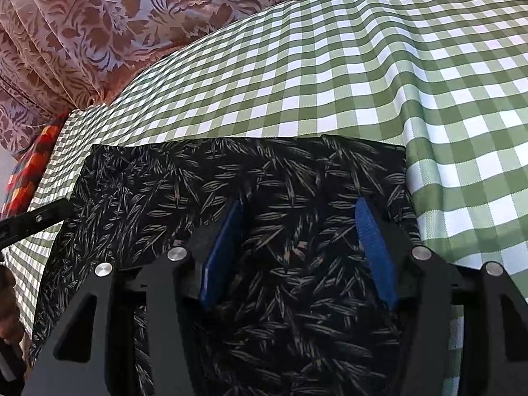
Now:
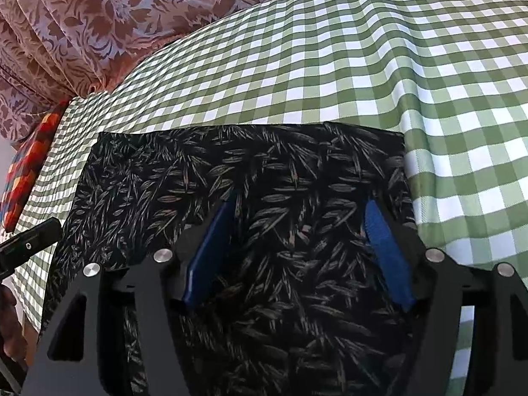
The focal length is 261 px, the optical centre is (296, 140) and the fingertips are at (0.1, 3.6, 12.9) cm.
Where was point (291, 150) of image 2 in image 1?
[287, 166]
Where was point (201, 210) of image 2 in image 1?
[192, 226]
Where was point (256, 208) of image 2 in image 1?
[250, 226]
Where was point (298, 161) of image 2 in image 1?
[295, 178]
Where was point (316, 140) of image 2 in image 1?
[313, 155]
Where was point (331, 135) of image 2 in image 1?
[328, 150]
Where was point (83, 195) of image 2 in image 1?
[75, 208]
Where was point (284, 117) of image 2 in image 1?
[279, 128]
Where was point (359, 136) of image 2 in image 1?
[358, 150]
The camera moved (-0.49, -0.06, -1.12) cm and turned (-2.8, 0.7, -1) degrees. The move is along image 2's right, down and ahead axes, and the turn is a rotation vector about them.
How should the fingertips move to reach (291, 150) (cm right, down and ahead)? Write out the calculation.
Same point in image 1: (287, 166)
Lens distortion: small
Corrected for the turn = (287, 166) rotated by (2.8, -0.7, 1) degrees = (284, 153)
Shift in x = 284 - 291 = -7 px, too small to triangulate
Depth by eye: about 15.7 cm
Right of the camera = (x - centre x) * depth / focal length = (291 - 296) * 15.7 / 261 = -0.3 cm
Down from the camera = (y - centre y) * depth / focal length = (150 - 140) * 15.7 / 261 = 0.6 cm
Offset = (right, down, depth) - fingertips = (-0.3, 0.6, 15.7) - (0.1, 3.6, 12.9) = (-0.4, -3.0, 2.8) cm
If I closed now, would that point be between the fingertips? no
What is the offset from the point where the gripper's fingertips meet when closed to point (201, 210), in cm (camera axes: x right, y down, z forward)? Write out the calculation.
Same point in image 1: (192, 226)
Lens distortion: too large to triangulate
Depth by eye: about 14.4 cm
Right of the camera: about -5.6 cm
Down from the camera: about 4.1 cm
Offset = (right, down, depth) - fingertips = (-5.6, 4.1, 14.4) - (0.1, 3.6, 12.9) = (-5.7, 0.5, 1.5) cm
If I closed now, would that point be between the fingertips? no
